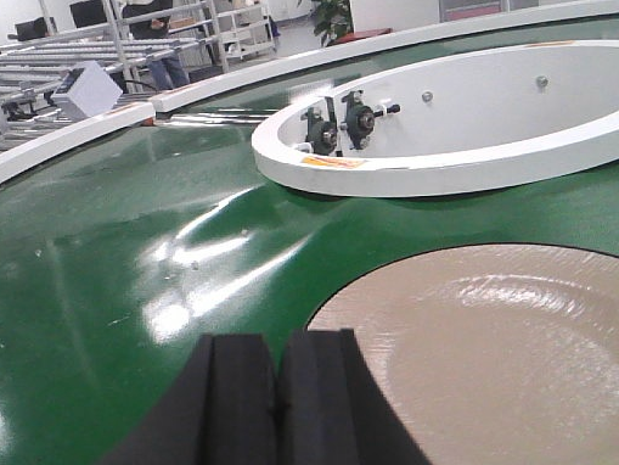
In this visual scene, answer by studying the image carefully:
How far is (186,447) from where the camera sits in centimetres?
8.3

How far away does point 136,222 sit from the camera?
724 millimetres

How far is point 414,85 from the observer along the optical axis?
1102mm

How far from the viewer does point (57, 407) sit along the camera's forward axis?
1.366ft

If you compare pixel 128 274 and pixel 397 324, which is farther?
pixel 128 274

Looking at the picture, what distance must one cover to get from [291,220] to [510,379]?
0.35m

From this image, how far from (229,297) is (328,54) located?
1.16 m

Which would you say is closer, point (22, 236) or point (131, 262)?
point (131, 262)

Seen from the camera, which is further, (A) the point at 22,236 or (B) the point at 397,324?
(A) the point at 22,236

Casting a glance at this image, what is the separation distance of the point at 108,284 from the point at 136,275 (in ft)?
0.09

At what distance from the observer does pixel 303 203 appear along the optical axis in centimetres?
67.9

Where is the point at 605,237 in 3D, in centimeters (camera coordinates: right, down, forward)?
(23.2, 0.4, 48.9)

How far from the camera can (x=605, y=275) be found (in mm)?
364

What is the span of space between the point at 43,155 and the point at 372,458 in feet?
3.79

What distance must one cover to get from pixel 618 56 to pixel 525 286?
2.348 ft

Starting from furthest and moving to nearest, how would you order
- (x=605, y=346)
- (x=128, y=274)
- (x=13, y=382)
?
1. (x=128, y=274)
2. (x=13, y=382)
3. (x=605, y=346)

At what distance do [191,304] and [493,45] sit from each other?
1.10 meters

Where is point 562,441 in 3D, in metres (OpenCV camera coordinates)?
(0.113, 0.093, 0.279)

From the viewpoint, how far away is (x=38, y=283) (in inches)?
24.26

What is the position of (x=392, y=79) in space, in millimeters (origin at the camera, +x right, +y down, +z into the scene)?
(149, -275, 1089)

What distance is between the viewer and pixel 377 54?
5.068 feet

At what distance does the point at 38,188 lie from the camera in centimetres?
96.3

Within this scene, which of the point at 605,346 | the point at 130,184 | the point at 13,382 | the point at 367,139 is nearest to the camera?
the point at 605,346
